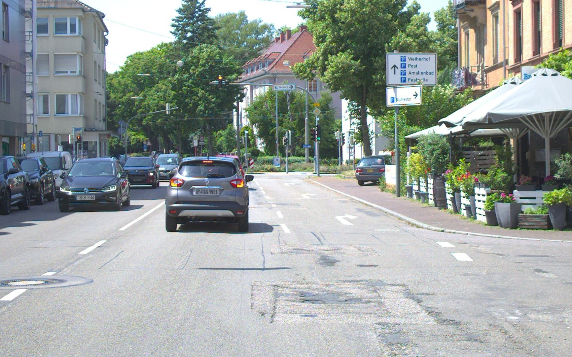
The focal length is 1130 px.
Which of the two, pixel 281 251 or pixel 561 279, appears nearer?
pixel 561 279

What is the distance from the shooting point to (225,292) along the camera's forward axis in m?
13.1

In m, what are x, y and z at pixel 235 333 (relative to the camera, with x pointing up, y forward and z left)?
(-1.37, 10.06, 0.45)

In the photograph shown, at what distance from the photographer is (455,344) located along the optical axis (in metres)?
9.46

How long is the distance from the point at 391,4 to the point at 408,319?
5533cm

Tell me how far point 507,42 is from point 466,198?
14287mm

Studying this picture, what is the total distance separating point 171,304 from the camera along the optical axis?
11866mm

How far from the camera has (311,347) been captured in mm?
9313

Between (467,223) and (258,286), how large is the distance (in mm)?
14241

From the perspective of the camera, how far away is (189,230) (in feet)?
76.9

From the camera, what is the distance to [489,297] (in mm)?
12957

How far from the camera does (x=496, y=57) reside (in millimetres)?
44622

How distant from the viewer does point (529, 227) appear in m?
25.6

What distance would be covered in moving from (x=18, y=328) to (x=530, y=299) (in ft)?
19.2

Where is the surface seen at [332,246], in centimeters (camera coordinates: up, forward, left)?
(-118, 1951, -80)

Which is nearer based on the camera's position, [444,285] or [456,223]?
[444,285]

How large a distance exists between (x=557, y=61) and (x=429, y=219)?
23.9ft

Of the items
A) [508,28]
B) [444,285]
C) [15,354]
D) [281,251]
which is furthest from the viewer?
[508,28]

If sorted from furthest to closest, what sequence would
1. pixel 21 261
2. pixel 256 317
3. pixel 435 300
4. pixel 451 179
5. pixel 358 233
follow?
pixel 451 179 → pixel 358 233 → pixel 21 261 → pixel 435 300 → pixel 256 317

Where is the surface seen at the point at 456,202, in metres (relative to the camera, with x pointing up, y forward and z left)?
(-0.67, 32.72, -4.94)

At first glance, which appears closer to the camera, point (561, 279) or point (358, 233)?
point (561, 279)

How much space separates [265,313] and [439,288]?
10.1 ft

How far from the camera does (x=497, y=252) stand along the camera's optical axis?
19.0 meters
